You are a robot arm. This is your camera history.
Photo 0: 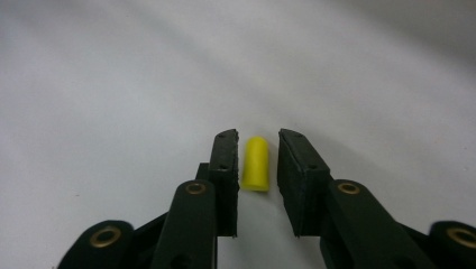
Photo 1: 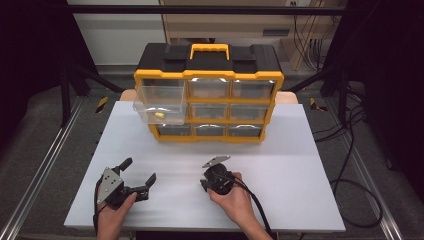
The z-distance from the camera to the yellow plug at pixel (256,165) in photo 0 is 10 cm.
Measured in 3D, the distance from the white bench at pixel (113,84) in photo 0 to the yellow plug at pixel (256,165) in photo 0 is 10 cm.
